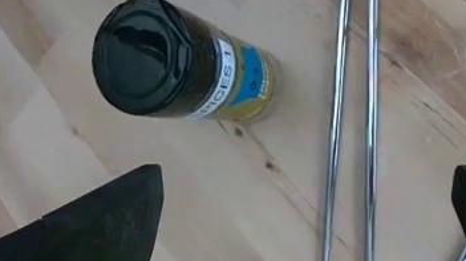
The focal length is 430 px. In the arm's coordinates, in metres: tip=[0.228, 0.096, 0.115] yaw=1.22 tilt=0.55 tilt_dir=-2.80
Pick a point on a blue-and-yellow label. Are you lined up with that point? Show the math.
Blue-and-yellow label: pixel (250, 77)
Going straight down, the gripper lands at: (377, 157)
Error right in the picture ≈ -0.051 m
Error up in the picture ≈ 0.039 m
Picture right, in the arm's axes = (cos(yaw), sin(yaw)) = (cos(1.22), sin(1.22)) = (0.344, 0.939)
Picture up, in the arm's axes = (-sin(yaw), cos(yaw)) = (-0.939, 0.344)
Move = error right * picture right + error up * picture up = -0.051 * (0.344, 0.939) + 0.039 * (-0.939, 0.344) = (-0.054, -0.034) m
New position = tip + move = (0.228, 0.096) + (-0.054, -0.034) = (0.174, 0.062) m
Length of the move = sqrt((-0.054)^2 + (-0.034)^2) = 0.064 m
Lined up (within 0.02 m)? 0.064 >= 0.02, so no
